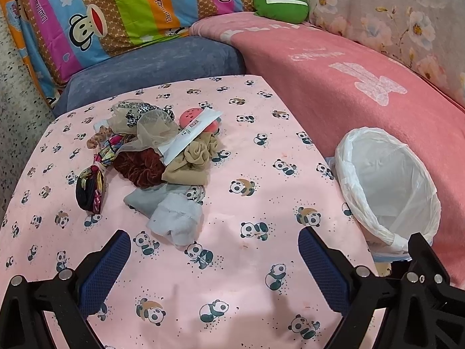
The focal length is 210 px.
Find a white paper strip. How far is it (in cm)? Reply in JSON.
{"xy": [192, 136], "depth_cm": 29.9}
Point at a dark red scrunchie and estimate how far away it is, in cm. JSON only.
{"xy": [139, 166], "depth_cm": 29.4}
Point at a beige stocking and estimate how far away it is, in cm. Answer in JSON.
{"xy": [192, 159], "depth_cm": 28.1}
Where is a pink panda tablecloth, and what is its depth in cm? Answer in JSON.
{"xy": [246, 286], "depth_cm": 20.4}
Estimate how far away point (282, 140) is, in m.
0.352
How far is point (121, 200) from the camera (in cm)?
29.4
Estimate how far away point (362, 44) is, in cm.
73.5
